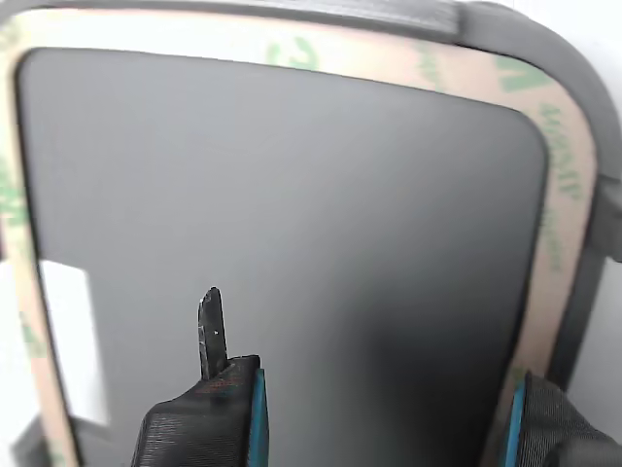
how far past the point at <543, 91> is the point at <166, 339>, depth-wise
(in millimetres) Looks like 58 mm.
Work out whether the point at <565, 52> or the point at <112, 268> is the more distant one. The point at <112, 268>, it's more distant.
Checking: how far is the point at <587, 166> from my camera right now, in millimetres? 138 mm, roughly.
